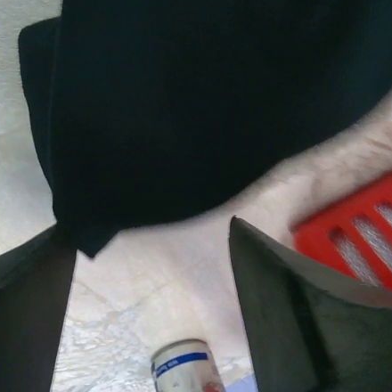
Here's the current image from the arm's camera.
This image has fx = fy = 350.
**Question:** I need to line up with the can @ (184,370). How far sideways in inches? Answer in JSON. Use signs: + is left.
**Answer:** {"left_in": -0.9}

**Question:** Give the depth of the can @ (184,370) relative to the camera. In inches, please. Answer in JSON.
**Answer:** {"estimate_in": 10.5}

